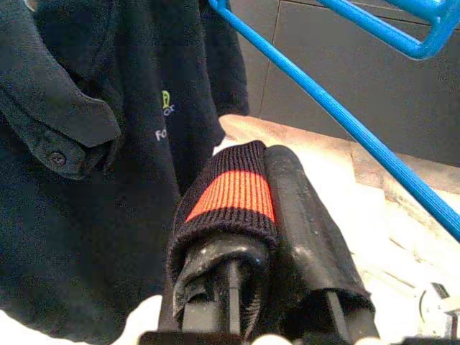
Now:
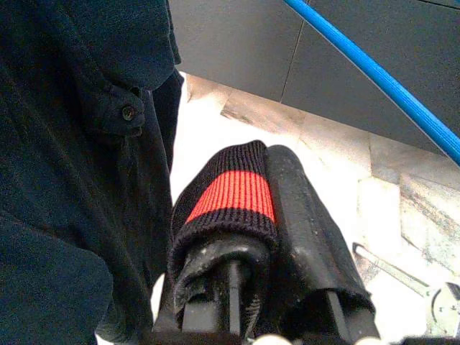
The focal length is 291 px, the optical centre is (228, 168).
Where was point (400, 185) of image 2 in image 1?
[384, 189]
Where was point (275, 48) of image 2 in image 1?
[250, 68]
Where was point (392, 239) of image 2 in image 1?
[380, 243]
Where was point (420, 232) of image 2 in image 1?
[407, 233]
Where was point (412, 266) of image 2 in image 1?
[402, 267]
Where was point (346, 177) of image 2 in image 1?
[330, 186]
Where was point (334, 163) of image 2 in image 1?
[318, 172]
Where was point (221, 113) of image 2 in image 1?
hidden
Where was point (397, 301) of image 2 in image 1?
[391, 304]
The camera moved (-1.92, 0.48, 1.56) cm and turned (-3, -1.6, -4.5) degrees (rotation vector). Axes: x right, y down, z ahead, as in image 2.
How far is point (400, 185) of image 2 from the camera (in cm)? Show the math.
In image 1: (384, 189)
Lens distortion: small
Corrected for the turn = (384, 189) rotated by (3, 1.6, 4.5) degrees = (392, 187)
Shift in x = 392 − 400 = -8 px, too small to triangulate
Depth by eye ≈ 94.8 cm
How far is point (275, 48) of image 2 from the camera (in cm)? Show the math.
In image 1: (250, 68)
Lens distortion: small
Corrected for the turn = (250, 68) rotated by (3, 1.6, 4.5) degrees = (267, 53)
Shift in x = 267 − 275 = -8 px, too small to triangulate
Depth by eye ≈ 70.8 cm
